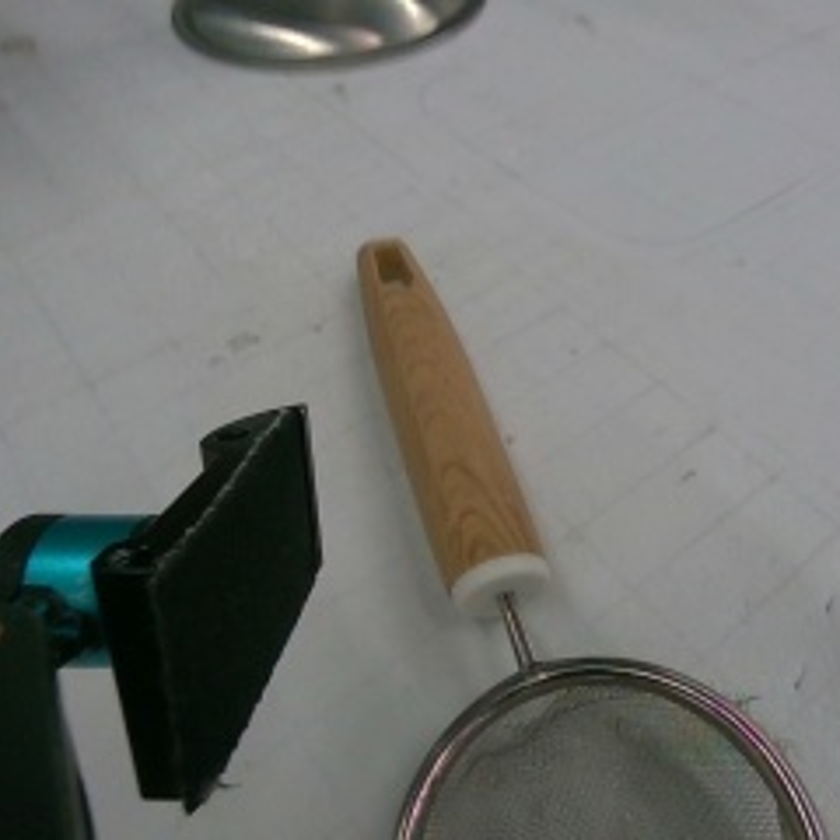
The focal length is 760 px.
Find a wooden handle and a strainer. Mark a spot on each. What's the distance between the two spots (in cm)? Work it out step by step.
Wooden handle: at (474, 516), depth ≈ 15.1 cm
Strainer: at (600, 747), depth ≈ 14.1 cm
Offset across the image ≈ 4.8 cm
Depth offset = 15.1 - 14.1 = 1.0 cm
Distance = √(offset across the image² + depth offset²) = √(4.8² + 1.0²) = 4.9 cm
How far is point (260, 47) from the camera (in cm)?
32.6
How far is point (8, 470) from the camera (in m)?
0.187
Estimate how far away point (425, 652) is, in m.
0.156
